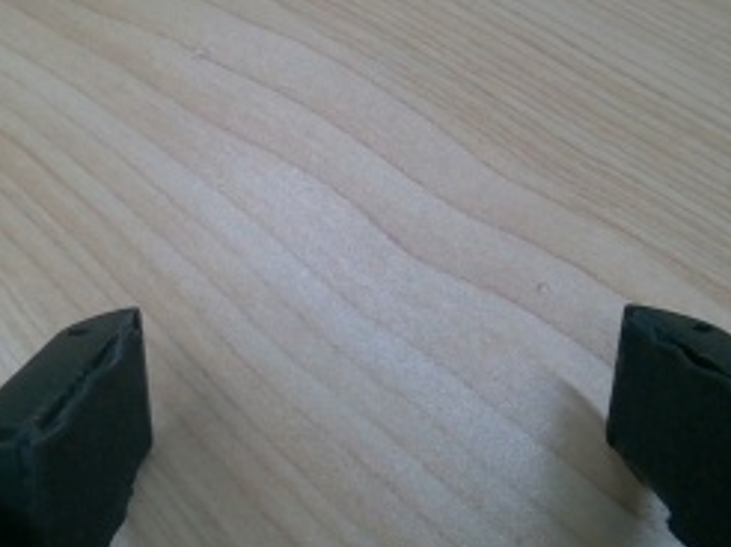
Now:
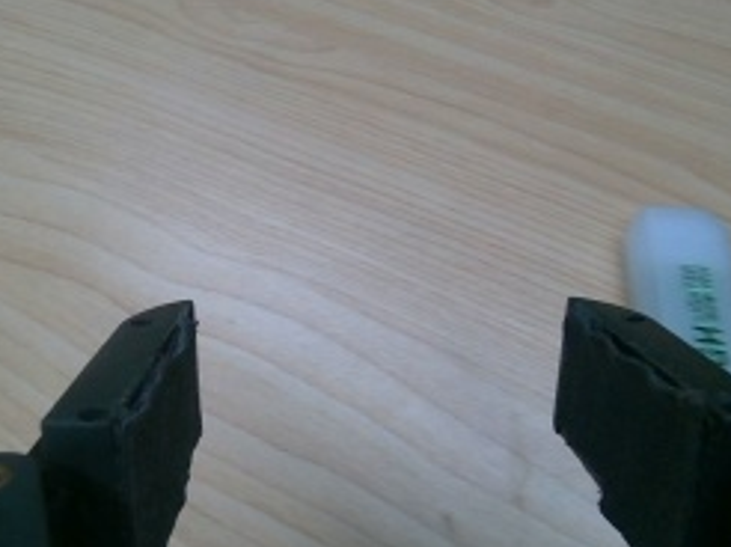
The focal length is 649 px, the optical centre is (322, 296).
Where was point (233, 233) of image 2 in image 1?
[546, 160]
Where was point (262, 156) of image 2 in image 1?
[588, 63]
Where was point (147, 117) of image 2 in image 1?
out of view
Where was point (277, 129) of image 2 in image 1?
[609, 31]
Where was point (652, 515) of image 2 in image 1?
on the gripper
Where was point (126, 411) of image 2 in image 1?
on the gripper
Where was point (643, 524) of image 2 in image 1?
on the gripper
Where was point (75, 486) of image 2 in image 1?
on the gripper
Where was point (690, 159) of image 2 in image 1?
out of view
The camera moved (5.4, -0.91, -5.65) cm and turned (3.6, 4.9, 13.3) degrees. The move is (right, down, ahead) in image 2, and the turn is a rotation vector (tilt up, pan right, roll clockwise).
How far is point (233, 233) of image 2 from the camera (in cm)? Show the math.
Match in image 1: (546, 160)
Lens distortion: small
Corrected for the turn = (546, 160) rotated by (-3.6, -4.9, -13.3) degrees = (453, 165)
Shift in x = 453 - 233 = 220 px
Pixels from centre = 453 - 322 = 131 px
Depth = (focal length × move right - pixels from centre × move ahead) / shift = (649 × 5.4 - 131 × (-5.65)) / 220 = (3504.6 - (-740.15)) / 220 = 4244.75 / 220 = 19.3 cm
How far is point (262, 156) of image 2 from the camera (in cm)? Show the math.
Match in image 1: (588, 63)
Lens distortion: small
Corrected for the turn = (588, 63) rotated by (-3.6, -4.9, -13.3) degrees = (468, 68)
Shift in x = 468 - 262 = 206 px
Pixels from centre = 468 - 322 = 146 px
Depth = (focal length × move right - pixels from centre × move ahead) / shift = (649 × 5.4 - 146 × (-5.65)) / 206 = (3504.6 - (-824.9)) / 206 = 4329.5 / 206 = 21.0 cm
